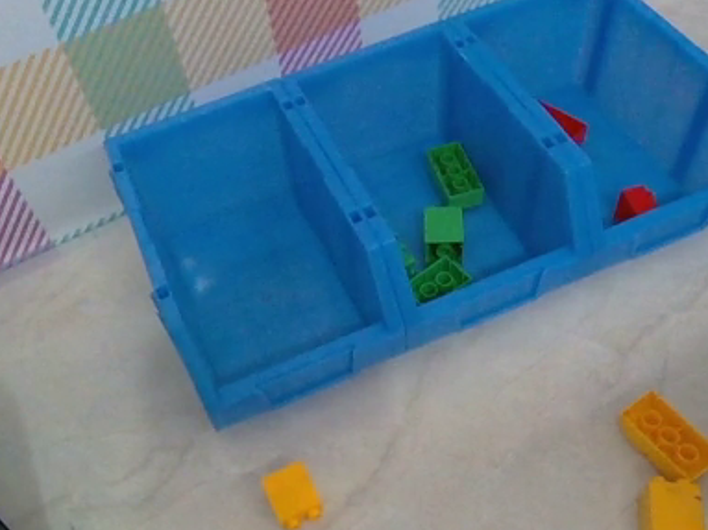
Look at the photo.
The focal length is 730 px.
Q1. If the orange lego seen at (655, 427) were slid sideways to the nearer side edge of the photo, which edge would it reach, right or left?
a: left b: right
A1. b

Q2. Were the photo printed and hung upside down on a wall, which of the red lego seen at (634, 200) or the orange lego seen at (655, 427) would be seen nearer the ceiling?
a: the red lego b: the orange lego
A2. b

